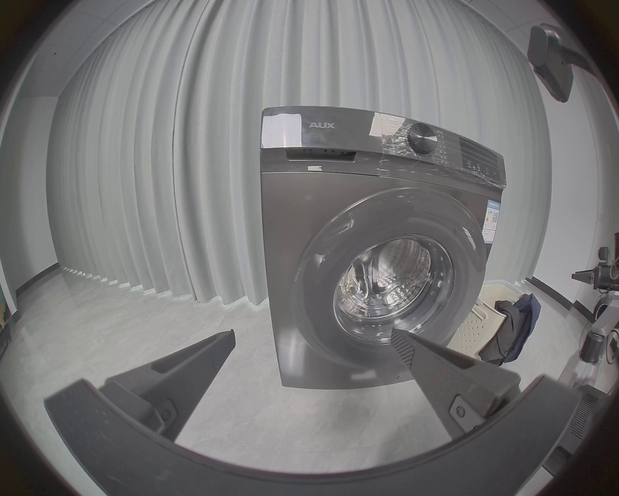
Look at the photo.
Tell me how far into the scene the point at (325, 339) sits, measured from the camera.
~37.0 cm.
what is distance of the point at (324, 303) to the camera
~34.2 cm.
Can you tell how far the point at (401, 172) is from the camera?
~26.6 cm.
